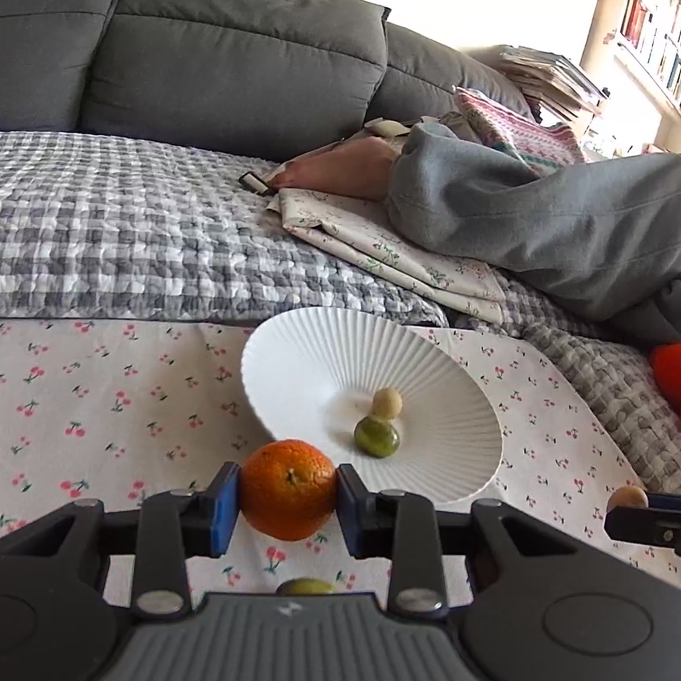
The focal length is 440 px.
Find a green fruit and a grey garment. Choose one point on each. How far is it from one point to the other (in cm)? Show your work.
Green fruit: at (375, 435), depth ≈ 31.6 cm
Grey garment: at (640, 243), depth ≈ 51.5 cm
Offset across the image ≈ 56.1 cm
Depth offset = 51.5 - 31.6 = 19.9 cm
Distance = √(offset across the image² + depth offset²) = √(56.1² + 19.9²) = 59.5 cm
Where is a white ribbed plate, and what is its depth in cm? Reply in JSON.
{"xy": [312, 365], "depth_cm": 37.2}
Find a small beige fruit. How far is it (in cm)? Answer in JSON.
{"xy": [627, 495], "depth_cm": 17.5}
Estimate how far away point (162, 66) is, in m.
0.676
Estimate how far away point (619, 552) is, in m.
0.295
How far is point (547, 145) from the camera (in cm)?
68.6
